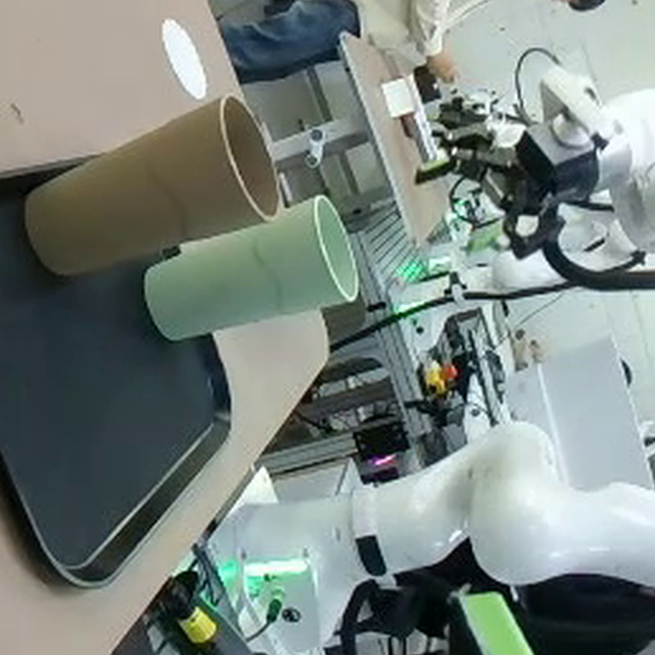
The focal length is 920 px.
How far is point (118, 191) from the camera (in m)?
0.57
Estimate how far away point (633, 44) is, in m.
4.38
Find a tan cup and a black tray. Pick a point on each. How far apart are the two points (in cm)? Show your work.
Tan cup: pixel (186, 181), depth ≈ 55.2 cm
Black tray: pixel (102, 415), depth ≈ 63.9 cm
Gap across the image ≈ 16.4 cm
Depth gap = 63.9 − 55.2 = 8.7 cm
Distance = √(gap across the image² + depth gap²) = √(16.4² + 8.7²) = 18.6 cm
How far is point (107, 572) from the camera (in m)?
0.55
